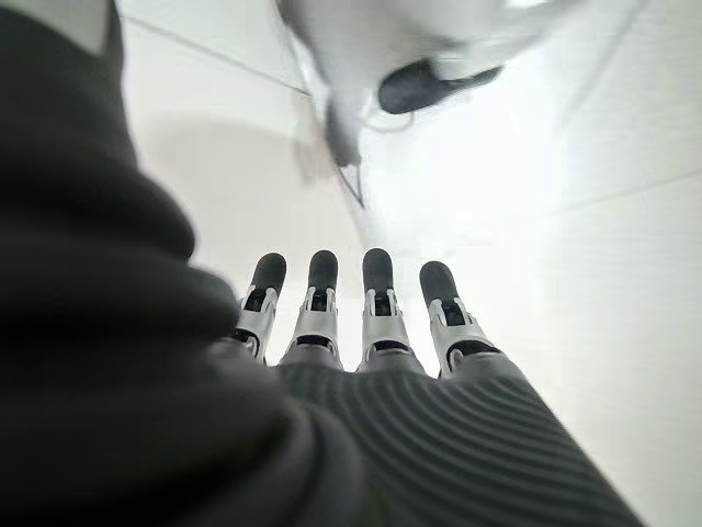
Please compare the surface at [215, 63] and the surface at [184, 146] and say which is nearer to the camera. The surface at [184, 146] is the nearer one.
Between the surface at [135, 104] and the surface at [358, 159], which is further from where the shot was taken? My answer is the surface at [358, 159].
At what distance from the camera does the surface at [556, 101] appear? 42.0 centimetres.
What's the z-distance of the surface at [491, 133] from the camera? The camera is 45.1 centimetres from the surface at [491, 133].
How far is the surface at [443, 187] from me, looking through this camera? It's 48.9 centimetres away.
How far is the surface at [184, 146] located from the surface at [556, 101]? 47.0 centimetres or so.
